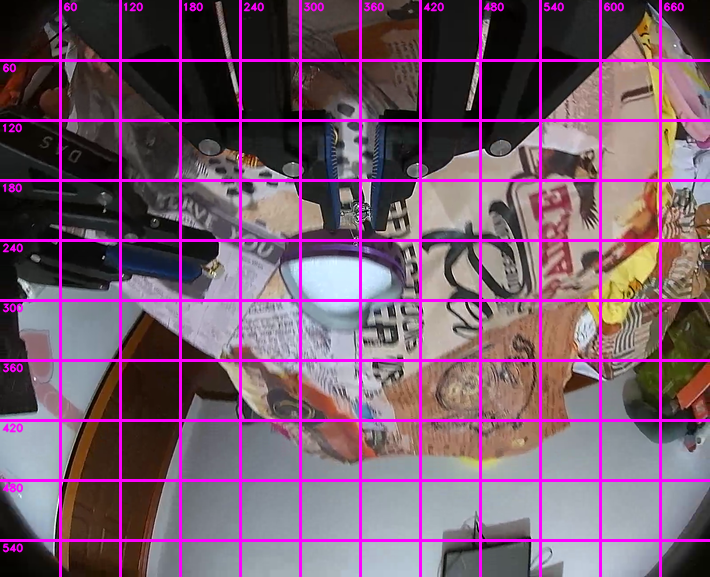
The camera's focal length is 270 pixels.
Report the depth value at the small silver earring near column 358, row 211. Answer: 19.7 cm
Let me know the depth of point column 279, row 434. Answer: 151.2 cm
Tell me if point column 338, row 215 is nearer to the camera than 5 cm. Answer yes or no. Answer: No
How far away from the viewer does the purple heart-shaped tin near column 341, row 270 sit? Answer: 21.6 cm
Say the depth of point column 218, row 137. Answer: 6.0 cm
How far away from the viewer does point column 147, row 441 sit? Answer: 126.9 cm
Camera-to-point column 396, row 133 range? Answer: 6.8 cm
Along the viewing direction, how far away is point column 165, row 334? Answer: 148.9 cm
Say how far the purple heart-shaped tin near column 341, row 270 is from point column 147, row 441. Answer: 207.7 cm
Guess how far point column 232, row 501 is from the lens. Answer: 118.2 cm
